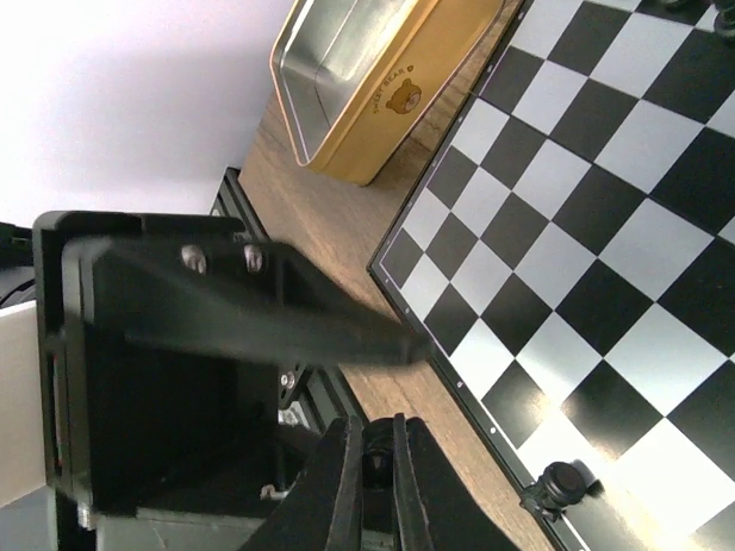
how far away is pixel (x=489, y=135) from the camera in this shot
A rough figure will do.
Pixel (x=489, y=135) sits about 0.27 m away.
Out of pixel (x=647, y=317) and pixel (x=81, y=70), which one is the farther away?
My answer is pixel (x=81, y=70).
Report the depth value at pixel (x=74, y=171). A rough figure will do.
I'd say 0.61 m.
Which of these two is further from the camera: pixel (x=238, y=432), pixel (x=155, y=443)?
Pixel (x=238, y=432), it's more distant.
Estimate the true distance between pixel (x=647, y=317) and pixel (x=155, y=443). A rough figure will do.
0.18 m
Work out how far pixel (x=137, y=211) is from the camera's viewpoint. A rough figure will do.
The depth is 0.68 m.
